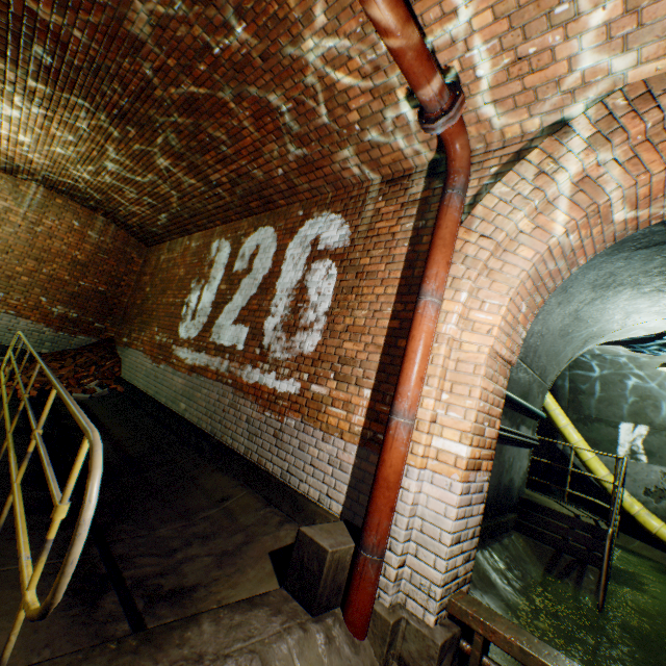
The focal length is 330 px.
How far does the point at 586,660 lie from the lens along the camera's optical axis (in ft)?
10.8

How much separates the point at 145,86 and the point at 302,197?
231cm

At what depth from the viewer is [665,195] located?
98.9 inches

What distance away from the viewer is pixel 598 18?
219 cm

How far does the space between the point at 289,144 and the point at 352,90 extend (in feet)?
3.98

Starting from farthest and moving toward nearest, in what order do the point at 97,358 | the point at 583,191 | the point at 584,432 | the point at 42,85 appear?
the point at 584,432
the point at 97,358
the point at 42,85
the point at 583,191

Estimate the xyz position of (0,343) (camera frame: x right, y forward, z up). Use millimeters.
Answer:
(-8183, 8195, -269)

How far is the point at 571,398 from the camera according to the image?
10.3 meters

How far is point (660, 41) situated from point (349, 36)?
2.21 meters

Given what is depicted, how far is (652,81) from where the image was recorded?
91.5 inches

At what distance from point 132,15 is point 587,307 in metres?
6.94

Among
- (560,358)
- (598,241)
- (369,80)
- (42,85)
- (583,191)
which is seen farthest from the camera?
(560,358)

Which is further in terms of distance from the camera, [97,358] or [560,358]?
[97,358]

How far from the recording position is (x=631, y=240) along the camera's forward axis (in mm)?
4047

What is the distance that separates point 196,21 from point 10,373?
5.40 metres

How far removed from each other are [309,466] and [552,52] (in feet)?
13.3

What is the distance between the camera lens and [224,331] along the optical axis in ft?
18.3

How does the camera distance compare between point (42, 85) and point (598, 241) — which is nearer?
point (598, 241)

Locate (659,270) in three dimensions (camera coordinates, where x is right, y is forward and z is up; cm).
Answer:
(454, 463, 88)

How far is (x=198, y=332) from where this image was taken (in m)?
6.21

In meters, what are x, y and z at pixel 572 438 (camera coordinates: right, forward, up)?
(6.69, 9.28, -2.94)

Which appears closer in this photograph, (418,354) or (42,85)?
(418,354)

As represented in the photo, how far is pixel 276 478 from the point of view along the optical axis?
3713 millimetres
